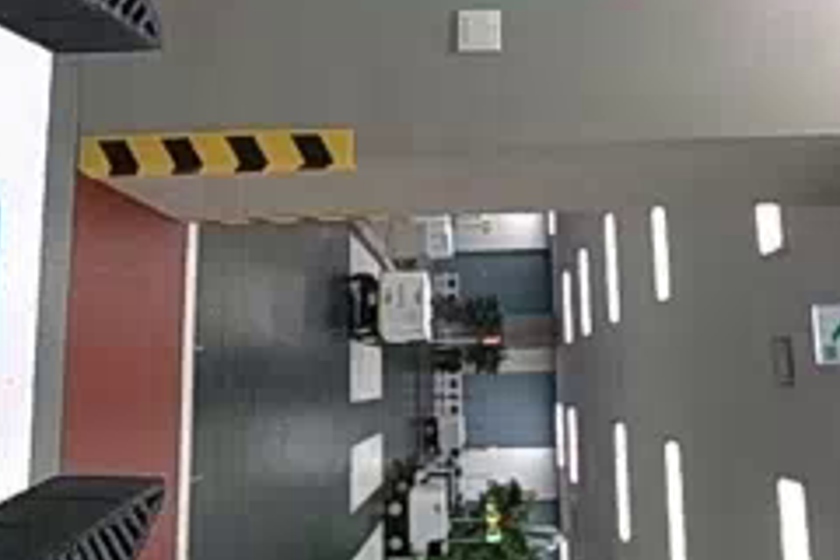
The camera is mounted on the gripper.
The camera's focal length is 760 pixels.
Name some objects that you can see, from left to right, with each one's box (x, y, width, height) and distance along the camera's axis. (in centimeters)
1. green potted plant: [434, 298, 74, 76], 1151.8 cm
2. white wall switch: [455, 10, 49, 42], 215.3 cm

